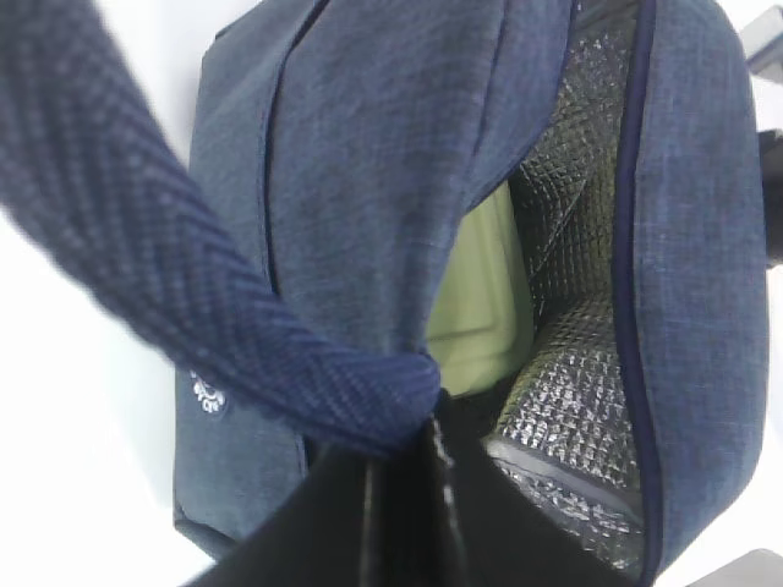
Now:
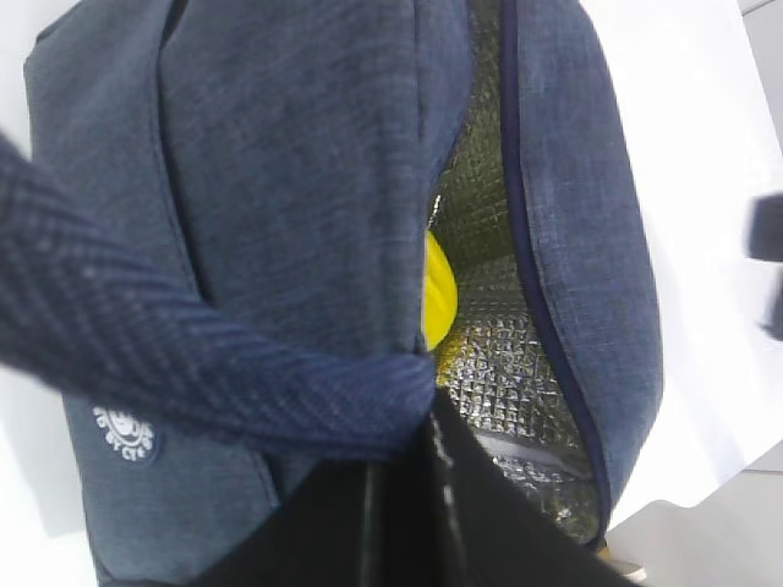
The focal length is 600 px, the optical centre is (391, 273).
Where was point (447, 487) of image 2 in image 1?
on the gripper
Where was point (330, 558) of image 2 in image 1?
on the gripper
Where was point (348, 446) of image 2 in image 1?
on the gripper
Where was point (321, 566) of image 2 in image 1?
on the gripper
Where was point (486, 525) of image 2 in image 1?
on the gripper
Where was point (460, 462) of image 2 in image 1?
on the gripper
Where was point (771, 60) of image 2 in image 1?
out of view
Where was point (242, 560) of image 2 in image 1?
on the gripper
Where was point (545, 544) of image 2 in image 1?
on the gripper
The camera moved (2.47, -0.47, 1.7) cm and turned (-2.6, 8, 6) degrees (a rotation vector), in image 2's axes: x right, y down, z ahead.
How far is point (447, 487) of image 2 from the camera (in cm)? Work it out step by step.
Match in image 1: it moves with the camera, so can't triangulate
Depth ≈ 8.3 cm
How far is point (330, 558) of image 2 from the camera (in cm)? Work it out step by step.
Match in image 1: it moves with the camera, so can't triangulate
Depth ≈ 7.0 cm
